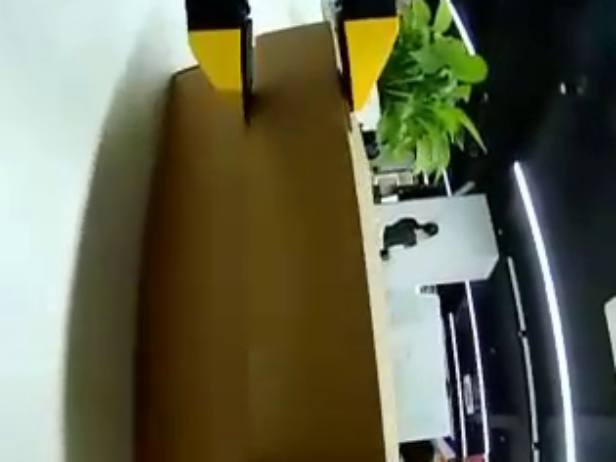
Between the spot at (495,343) and the spot at (42,163), the nearer to the camera turns out to be the spot at (42,163).
Between the spot at (484,106) and the spot at (30,406), the nearer to the camera turns out to be the spot at (30,406).
Between the spot at (8,455) and the spot at (221,188), the nearer to the camera turns out to be the spot at (8,455).
Measured from the camera, the spot at (286,220) is 140 mm away.
The straight-line distance between the spot at (42,163) and the spot at (221,188) is 69 mm.
